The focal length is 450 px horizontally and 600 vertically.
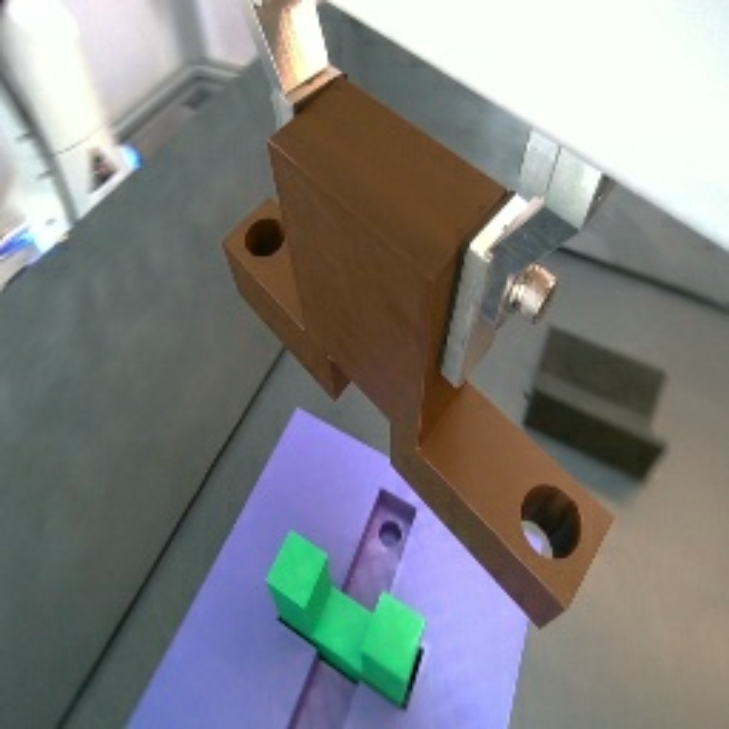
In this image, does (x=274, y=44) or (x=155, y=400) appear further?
(x=155, y=400)

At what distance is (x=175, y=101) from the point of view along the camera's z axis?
34.61 inches

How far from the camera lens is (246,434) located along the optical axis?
1.564 feet

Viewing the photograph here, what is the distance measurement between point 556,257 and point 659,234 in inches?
4.73

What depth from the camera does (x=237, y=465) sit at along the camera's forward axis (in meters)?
0.459

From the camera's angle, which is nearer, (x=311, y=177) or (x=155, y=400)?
(x=311, y=177)

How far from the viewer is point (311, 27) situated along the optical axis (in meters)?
0.143

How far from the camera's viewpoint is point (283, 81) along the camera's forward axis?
143mm

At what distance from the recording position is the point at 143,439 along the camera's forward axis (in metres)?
0.410

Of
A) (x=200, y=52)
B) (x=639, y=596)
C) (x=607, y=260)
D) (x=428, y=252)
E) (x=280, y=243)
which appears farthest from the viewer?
(x=200, y=52)

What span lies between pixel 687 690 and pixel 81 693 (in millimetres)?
484

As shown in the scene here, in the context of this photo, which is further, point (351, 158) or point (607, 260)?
point (607, 260)

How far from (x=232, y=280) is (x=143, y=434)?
0.155m

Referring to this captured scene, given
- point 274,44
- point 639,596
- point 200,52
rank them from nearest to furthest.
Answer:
point 274,44 → point 639,596 → point 200,52

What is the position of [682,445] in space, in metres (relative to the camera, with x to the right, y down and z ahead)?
(0.334, 0.060, 0.452)

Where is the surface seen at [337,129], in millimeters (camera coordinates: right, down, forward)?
(-6, -56, 140)

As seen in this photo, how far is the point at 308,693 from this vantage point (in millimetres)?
325

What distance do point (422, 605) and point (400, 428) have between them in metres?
0.197

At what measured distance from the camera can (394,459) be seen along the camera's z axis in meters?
0.202

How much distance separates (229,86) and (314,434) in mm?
327

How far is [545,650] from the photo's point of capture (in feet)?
1.194

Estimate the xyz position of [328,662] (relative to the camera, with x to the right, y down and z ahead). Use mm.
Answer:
(-20, 167, 335)

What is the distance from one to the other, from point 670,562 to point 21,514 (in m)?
0.545
